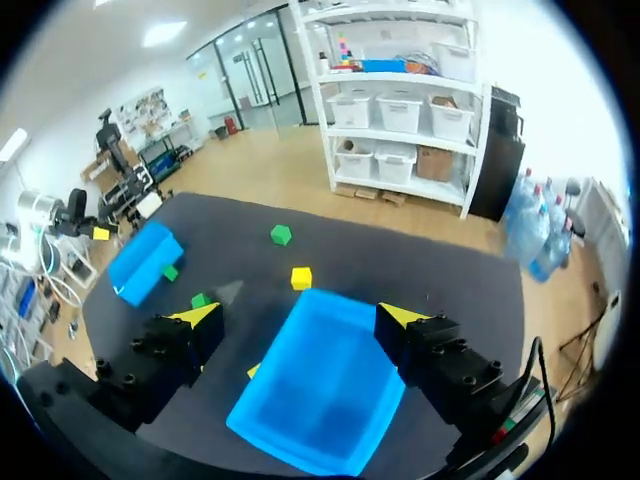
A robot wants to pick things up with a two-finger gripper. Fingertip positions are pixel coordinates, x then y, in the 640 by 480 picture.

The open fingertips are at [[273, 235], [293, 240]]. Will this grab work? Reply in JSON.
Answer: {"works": true}

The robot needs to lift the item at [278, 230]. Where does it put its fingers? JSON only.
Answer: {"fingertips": [[276, 247], [290, 229]]}

